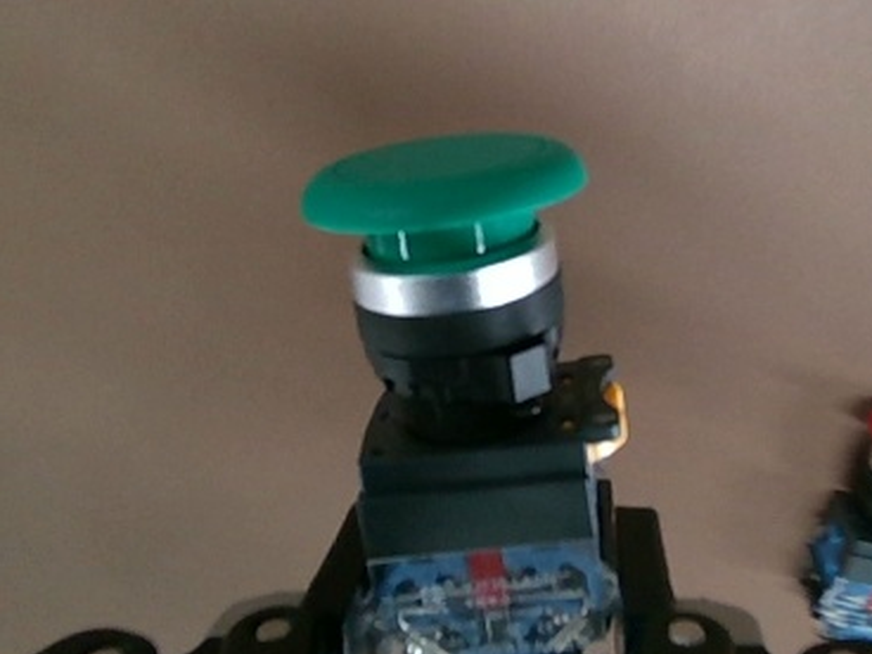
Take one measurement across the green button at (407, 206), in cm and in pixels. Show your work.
Real size ≈ 3.7 cm
Edge pixels: (304, 215), (573, 192)
Size in pixels = √((573 - 304)² + (215 - 192)²) = 270 px
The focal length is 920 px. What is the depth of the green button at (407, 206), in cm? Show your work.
Distance = focal length · real size / size in pixels = 920 · 3.7 / 270 = 12.6 cm
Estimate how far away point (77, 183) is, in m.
0.287
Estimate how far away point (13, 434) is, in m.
0.310
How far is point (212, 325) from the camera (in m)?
0.300
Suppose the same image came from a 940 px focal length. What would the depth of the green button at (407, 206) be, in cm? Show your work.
Distance = focal length · real size / size in pixels = 940 · 3.7 / 270 = 12.9 cm
